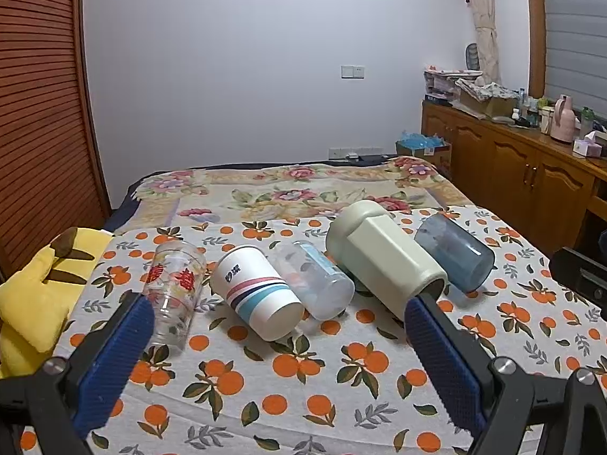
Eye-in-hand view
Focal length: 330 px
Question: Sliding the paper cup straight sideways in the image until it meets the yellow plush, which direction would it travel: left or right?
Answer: left

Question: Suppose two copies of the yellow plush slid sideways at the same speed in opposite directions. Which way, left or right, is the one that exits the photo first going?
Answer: left

